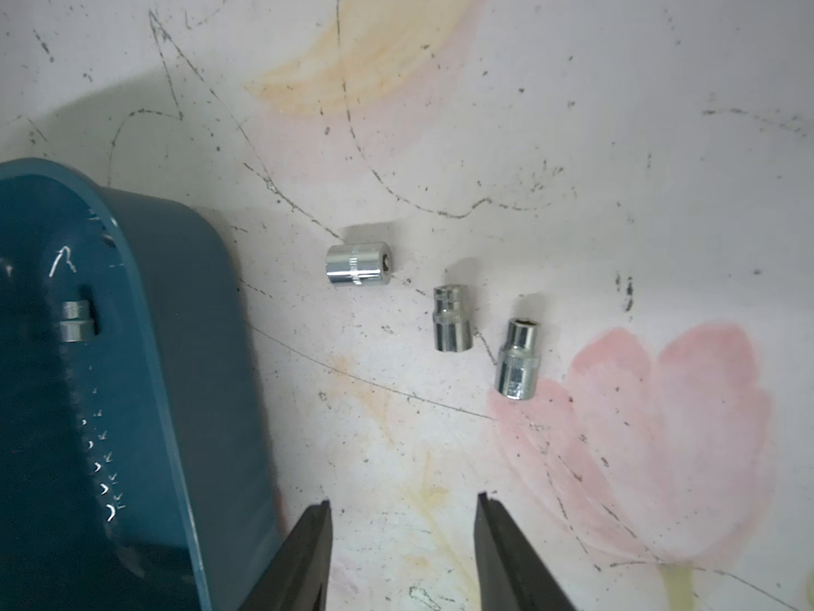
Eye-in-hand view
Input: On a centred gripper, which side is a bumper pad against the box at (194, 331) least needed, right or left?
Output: Right.
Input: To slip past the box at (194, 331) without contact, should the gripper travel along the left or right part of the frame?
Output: Right.
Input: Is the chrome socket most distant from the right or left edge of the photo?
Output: Right.
